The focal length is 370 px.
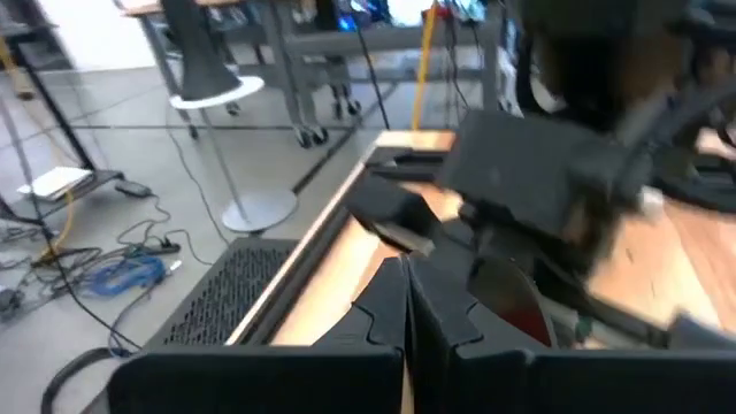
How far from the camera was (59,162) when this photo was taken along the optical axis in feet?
8.246

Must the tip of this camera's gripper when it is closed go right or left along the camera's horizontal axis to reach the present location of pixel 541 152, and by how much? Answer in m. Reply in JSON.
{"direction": "right", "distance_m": 0.043}

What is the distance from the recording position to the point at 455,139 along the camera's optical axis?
133mm

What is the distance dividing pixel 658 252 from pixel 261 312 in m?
0.391

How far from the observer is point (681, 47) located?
5.65 inches

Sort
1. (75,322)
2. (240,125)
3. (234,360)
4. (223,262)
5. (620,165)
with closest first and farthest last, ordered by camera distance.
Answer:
(234,360) < (620,165) < (223,262) < (75,322) < (240,125)

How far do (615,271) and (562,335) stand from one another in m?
0.268

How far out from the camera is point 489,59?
1.878 metres

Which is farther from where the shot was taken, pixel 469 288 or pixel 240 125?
pixel 240 125

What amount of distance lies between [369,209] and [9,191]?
9.898ft

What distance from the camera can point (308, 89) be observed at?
245.1 centimetres

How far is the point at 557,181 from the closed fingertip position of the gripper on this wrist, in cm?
5.4

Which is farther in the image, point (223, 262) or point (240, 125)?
point (240, 125)

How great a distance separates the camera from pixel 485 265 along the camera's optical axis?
161mm

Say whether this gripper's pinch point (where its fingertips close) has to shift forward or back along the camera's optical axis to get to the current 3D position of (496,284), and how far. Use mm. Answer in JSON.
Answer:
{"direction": "forward", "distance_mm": 42}

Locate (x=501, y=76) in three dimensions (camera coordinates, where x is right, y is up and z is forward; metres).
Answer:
(0.729, 0.747, 2.061)

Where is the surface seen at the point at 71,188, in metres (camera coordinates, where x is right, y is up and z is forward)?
(-1.711, 0.130, 2.105)

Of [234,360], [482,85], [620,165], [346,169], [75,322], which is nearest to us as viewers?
[234,360]

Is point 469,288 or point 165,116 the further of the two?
point 165,116

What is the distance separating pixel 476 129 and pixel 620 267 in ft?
1.039

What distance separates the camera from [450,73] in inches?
76.67

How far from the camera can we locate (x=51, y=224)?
2039mm

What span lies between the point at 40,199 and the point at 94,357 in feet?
4.271

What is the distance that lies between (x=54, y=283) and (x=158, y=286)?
531 millimetres

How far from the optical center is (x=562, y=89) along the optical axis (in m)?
0.159

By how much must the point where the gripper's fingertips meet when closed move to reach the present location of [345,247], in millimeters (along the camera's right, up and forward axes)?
(-40, -25, 330)

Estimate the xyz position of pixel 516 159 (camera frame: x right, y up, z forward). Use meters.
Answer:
(0.047, 0.017, 0.120)
